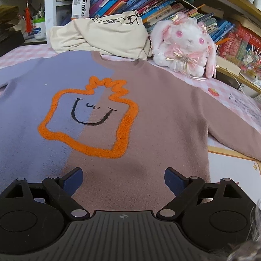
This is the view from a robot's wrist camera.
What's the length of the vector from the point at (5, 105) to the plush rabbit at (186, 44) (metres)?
0.439 metres

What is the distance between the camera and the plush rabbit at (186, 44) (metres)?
0.331 metres

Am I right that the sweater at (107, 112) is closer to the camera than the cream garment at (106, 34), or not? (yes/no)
yes

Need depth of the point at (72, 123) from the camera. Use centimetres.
20.5 centimetres

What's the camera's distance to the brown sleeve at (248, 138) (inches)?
10.6 inches

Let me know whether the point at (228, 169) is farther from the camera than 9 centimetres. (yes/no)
yes

